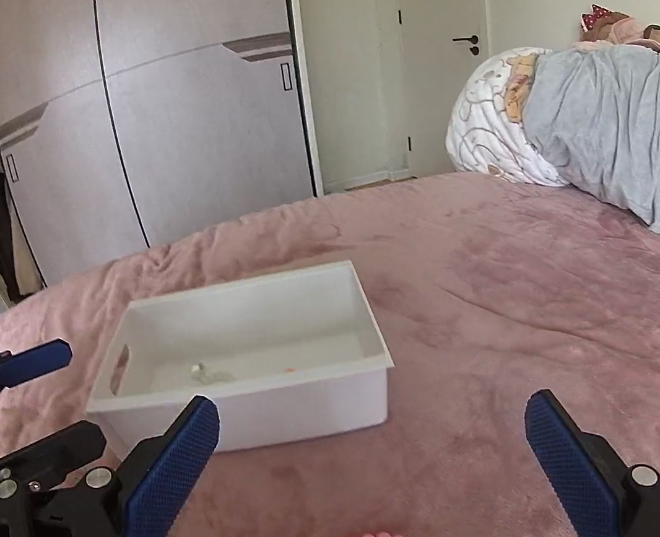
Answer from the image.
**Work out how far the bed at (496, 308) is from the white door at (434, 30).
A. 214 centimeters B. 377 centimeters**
A

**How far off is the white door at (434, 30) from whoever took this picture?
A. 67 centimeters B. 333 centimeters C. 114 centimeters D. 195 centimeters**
D

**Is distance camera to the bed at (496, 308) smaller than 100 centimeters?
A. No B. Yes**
B

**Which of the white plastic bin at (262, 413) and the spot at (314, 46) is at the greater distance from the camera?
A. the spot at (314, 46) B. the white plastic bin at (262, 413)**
A

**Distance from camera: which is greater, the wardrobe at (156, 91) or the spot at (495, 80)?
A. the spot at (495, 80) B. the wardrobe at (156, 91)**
B

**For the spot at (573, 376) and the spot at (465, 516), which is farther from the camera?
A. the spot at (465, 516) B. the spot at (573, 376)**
B

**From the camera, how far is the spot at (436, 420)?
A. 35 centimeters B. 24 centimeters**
A

